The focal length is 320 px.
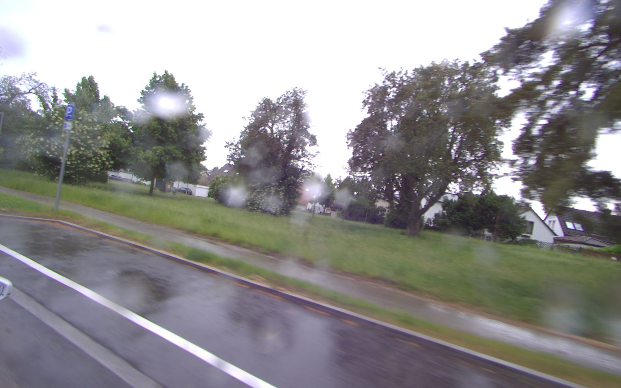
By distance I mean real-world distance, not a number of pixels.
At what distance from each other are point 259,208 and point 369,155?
32.9 ft

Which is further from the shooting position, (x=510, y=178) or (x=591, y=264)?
(x=591, y=264)

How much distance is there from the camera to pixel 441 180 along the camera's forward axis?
19822 millimetres

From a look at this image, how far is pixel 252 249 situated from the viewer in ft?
30.4

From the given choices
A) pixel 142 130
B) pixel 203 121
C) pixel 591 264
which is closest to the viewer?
pixel 591 264

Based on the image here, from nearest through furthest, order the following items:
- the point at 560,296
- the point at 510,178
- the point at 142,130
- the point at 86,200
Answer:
the point at 560,296
the point at 510,178
the point at 86,200
the point at 142,130

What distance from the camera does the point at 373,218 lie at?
149 ft

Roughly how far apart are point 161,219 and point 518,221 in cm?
3458

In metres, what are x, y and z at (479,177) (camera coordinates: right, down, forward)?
(10.09, -1.48, 19.24)

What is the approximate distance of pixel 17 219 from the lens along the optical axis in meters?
8.32

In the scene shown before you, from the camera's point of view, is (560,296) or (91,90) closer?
(560,296)

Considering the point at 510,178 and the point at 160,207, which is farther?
the point at 160,207

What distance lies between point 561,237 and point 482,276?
40.3 m

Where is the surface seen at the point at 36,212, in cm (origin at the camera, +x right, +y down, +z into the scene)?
(-779, 27, 903)

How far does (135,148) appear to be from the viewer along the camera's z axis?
22902 mm

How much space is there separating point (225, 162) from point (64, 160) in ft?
32.7

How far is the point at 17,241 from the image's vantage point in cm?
622

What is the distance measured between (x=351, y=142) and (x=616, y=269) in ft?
53.0

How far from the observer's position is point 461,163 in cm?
2268

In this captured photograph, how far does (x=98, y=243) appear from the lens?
7022 millimetres

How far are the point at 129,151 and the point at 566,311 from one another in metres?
23.7

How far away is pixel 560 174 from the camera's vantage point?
7083 millimetres

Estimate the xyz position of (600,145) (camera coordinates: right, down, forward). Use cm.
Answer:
(541, -103, 598)
